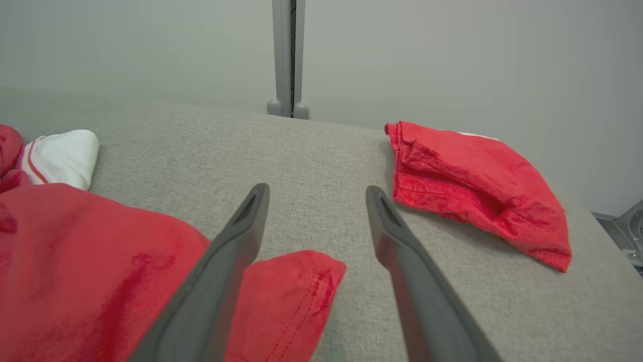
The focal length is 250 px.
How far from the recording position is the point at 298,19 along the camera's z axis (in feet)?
1.606

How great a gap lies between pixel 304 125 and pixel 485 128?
1.598 feet

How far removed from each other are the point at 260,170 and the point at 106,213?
0.405 ft

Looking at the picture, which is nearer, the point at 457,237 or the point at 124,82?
the point at 457,237

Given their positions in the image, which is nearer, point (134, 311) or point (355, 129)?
point (134, 311)

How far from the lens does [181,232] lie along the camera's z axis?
0.515 feet

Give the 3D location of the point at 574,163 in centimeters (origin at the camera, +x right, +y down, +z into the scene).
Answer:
(64.2, -3.5, 58.2)

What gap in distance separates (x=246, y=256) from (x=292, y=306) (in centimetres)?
6.0

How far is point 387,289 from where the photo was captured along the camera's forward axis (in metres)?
0.170

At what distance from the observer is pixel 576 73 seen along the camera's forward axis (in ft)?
1.507

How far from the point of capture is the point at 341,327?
151mm

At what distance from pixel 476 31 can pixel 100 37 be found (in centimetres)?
83.9

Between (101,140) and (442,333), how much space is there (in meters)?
0.348

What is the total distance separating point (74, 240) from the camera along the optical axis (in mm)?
136

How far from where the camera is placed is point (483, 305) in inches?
6.62

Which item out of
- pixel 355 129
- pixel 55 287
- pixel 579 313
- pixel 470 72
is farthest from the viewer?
pixel 470 72

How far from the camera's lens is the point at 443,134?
27.1 cm

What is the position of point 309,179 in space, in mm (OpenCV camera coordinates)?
(-9, 1, 242)

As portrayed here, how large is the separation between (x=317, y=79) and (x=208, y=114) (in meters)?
0.307

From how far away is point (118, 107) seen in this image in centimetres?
33.0

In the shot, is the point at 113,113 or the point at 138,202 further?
the point at 113,113

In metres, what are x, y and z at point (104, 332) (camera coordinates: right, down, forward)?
(-0.104, 0.075, 0.114)

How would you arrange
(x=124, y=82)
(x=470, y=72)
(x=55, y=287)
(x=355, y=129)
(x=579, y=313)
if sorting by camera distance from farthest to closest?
(x=124, y=82)
(x=470, y=72)
(x=355, y=129)
(x=579, y=313)
(x=55, y=287)
